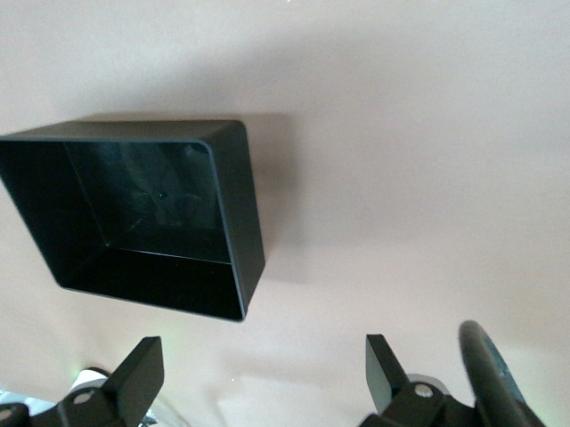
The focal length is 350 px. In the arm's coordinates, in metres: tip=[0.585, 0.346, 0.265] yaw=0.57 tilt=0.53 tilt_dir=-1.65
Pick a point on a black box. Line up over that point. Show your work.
Black box: at (137, 209)
Where the gripper would land: (356, 149)
Offset right in the picture: about -0.289 m
Offset up in the picture: about -0.102 m
Picture right, in the arm's axes = (cos(yaw), sin(yaw)) = (cos(0.57), sin(0.57)) = (0.842, 0.540)
Picture up, in the arm's axes = (-sin(yaw), cos(yaw)) = (-0.540, 0.842)
Move = offset right * picture right + offset up * picture up = -0.289 * (0.842, 0.540) + (-0.102) * (-0.540, 0.842) = (-0.188, -0.242) m
Goal = tip + move = (0.585, 0.346) + (-0.188, -0.242) = (0.397, 0.104) m
Distance to move = sqrt((-0.188)^2 + (-0.242)^2) = 0.306 m
Lined up before the move (within 0.02 m)? 0.306 >= 0.02, so no
